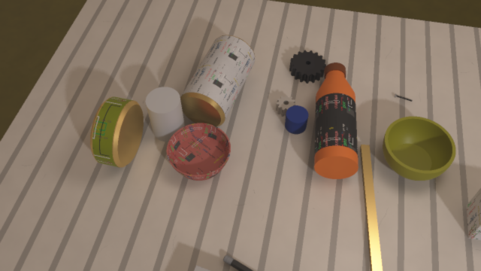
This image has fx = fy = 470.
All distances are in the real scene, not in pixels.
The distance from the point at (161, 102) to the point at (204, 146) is 3 inches.
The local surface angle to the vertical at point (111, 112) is 87 degrees.
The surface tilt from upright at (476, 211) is 0 degrees.
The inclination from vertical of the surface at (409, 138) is 39 degrees.
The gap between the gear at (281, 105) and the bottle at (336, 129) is 1 inch.
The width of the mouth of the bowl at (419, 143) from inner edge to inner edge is 3 inches.
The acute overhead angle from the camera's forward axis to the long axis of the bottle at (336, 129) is 7 degrees.
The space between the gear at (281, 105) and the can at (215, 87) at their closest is 2 inches.
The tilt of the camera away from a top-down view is 36 degrees.
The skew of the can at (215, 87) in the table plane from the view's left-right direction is 69 degrees.
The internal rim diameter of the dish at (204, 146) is 3 inches.
